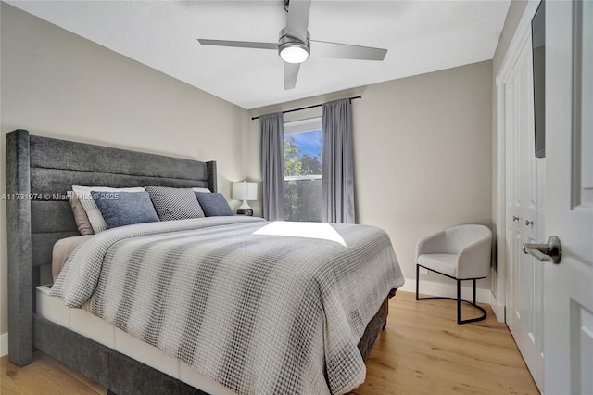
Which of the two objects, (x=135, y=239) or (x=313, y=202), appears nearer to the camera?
(x=135, y=239)

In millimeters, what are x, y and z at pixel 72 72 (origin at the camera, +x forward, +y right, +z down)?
(2430, -1943, -1082)

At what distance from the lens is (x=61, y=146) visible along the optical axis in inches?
88.0

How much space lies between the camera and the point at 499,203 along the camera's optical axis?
2486 mm

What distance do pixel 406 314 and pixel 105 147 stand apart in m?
3.20

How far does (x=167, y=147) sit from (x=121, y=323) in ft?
7.55

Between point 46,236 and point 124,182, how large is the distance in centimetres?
77

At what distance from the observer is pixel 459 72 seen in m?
3.08

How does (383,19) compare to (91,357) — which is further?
(383,19)

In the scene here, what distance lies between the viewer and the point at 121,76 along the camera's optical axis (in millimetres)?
2812

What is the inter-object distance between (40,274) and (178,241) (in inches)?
59.2

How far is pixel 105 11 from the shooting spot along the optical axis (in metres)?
2.17

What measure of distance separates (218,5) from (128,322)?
2.20 m

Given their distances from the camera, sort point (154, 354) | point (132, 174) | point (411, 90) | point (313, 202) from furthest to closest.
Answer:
1. point (313, 202)
2. point (411, 90)
3. point (132, 174)
4. point (154, 354)

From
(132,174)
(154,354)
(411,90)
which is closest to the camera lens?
(154,354)

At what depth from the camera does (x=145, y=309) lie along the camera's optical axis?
135cm

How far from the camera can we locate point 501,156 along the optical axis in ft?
8.11

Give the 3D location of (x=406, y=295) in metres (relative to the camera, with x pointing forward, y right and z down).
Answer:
(3.21, 1.26, 1.12)

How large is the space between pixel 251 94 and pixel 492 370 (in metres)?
3.79

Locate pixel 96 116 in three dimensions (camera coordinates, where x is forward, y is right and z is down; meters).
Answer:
(2.60, -1.85, -0.75)

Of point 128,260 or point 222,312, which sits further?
point 128,260

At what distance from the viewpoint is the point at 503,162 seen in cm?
244

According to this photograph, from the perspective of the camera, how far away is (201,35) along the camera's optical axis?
99.5 inches
